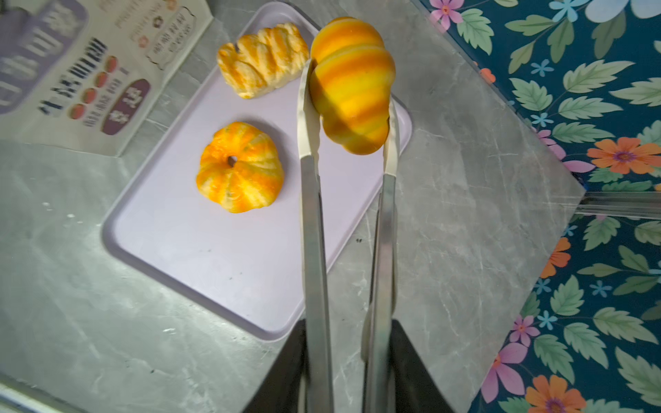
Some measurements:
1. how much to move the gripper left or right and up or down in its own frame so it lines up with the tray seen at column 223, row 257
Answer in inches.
left by 6.5 inches, then down by 4.8 inches
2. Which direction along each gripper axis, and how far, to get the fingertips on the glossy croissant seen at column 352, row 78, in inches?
right by 0.2 inches, then up by 3.4 inches, then forward by 3.5 inches
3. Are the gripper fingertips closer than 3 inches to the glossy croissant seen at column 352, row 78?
no
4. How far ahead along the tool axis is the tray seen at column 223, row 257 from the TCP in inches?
approx. 7.5 inches
